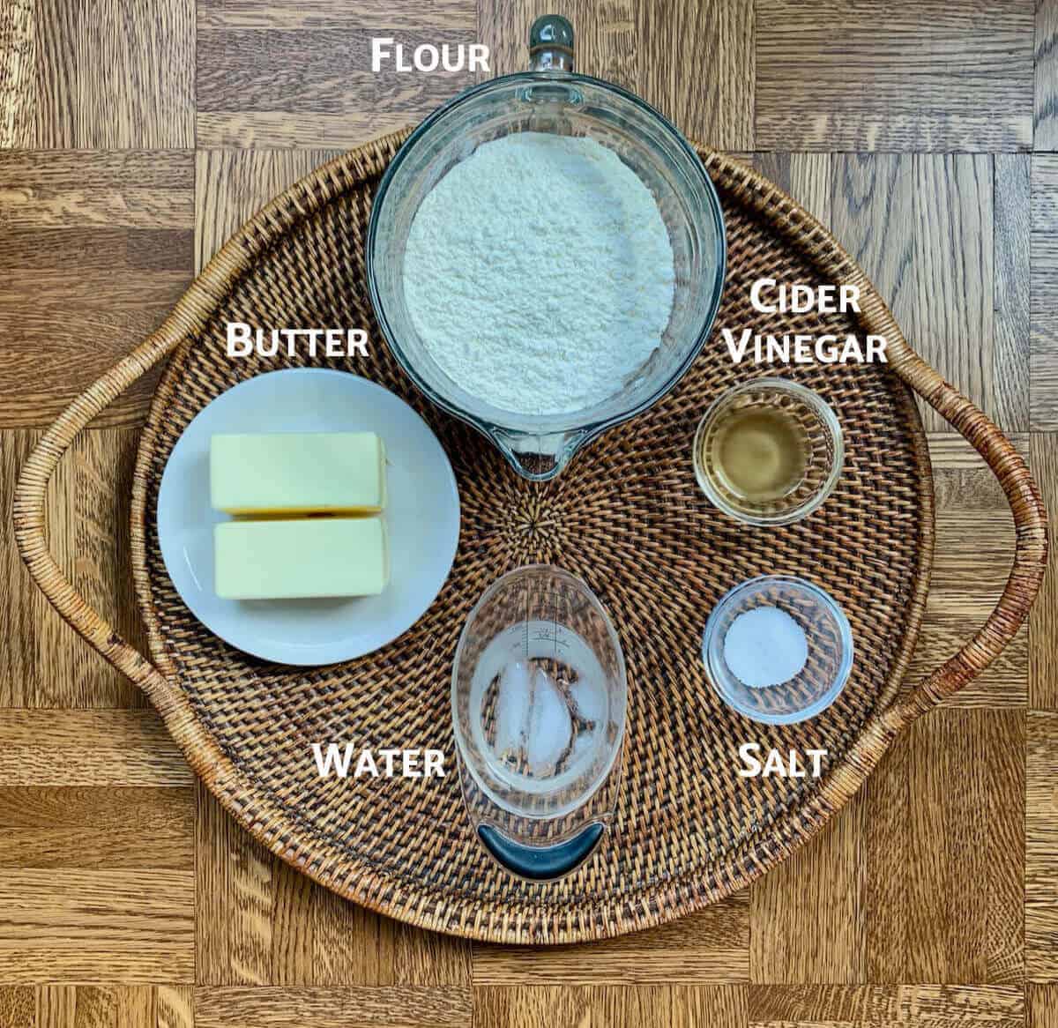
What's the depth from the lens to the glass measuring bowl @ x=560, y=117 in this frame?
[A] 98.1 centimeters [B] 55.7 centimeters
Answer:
[A]
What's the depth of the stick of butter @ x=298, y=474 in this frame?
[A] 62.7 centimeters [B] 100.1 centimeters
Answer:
[B]
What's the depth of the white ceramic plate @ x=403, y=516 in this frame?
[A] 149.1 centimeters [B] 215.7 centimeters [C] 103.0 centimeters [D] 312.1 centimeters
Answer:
[C]
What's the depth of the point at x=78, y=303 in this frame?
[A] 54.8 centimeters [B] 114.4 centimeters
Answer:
[B]
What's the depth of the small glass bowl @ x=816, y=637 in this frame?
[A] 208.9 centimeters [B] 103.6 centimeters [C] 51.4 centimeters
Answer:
[B]
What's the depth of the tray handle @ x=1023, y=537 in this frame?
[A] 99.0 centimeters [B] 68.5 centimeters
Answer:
[A]
